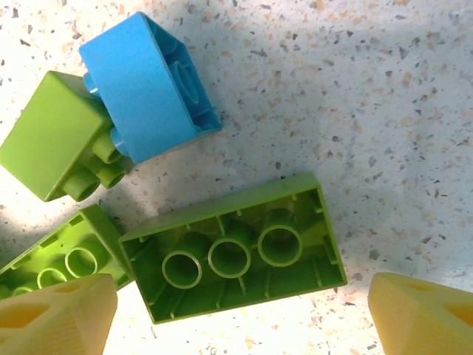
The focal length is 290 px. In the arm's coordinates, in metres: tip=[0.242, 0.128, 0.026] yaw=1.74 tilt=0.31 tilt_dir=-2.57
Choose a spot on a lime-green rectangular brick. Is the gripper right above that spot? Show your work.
Lime-green rectangular brick: at (233, 255)
Spot straight below the gripper: (241, 287)
Offset right in the image ~ -0.004 m
Offset up in the image ~ 0.009 m
Image right, in the arm's axes = (cos(yaw), sin(yaw)) = (cos(1.74), sin(1.74)) = (-0.168, 0.986)
Image up, in the arm's axes = (-sin(yaw), cos(yaw)) = (-0.986, -0.168)
Move = offset right * image right + offset up * image up = -0.004 * (-0.168, 0.986) + 0.009 * (-0.986, -0.168) = (-0.008, -0.005) m
Goal = tip + move = (0.242, 0.128) + (-0.008, -0.005) = (0.234, 0.123) m
Distance to move = sqrt((-0.008)**2 + (-0.005)**2) = 0.009 m
Lined up (within 0.02 m)? 0.009 < 0.02, so yes
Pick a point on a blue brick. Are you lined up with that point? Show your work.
Blue brick: at (144, 85)
Spot straight below the gripper: (241, 287)
Offset right in the image ~ -0.022 m
Offset up in the image ~ 0.061 m
Image right, in the arm's axes = (cos(yaw), sin(yaw)) = (cos(1.74), sin(1.74)) = (-0.168, 0.986)
Image up, in the arm's axes = (-sin(yaw), cos(yaw)) = (-0.986, -0.168)
Move = offset right * image right + offset up * image up = -0.022 * (-0.168, 0.986) + 0.061 * (-0.986, -0.168) = (-0.056, -0.032) m
Goal = tip + move = (0.242, 0.128) + (-0.056, -0.032) = (0.186, 0.096) m
Distance to move = sqrt((-0.056)**2 + (-0.032)**2) = 0.064 m
Lined up (within 0.02 m)? 0.064 >= 0.02, so no
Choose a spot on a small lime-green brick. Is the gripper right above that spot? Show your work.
Small lime-green brick: at (52, 147)
Spot straight below the gripper: (241, 287)
Offset right in the image ~ -0.050 m
Offset up in the image ~ 0.046 m
Image right, in the arm's axes = (cos(yaw), sin(yaw)) = (cos(1.74), sin(1.74)) = (-0.168, 0.986)
Image up, in the arm's axes = (-sin(yaw), cos(yaw)) = (-0.986, -0.168)
Move = offset right * image right + offset up * image up = -0.050 * (-0.168, 0.986) + 0.046 * (-0.986, -0.168) = (-0.037, -0.057) m
Goal = tip + move = (0.242, 0.128) + (-0.037, -0.057) = (0.205, 0.071) m
Distance to move = sqrt((-0.037)**2 + (-0.057)**2) = 0.068 m
Lined up (within 0.02 m)? 0.068 >= 0.02, so no
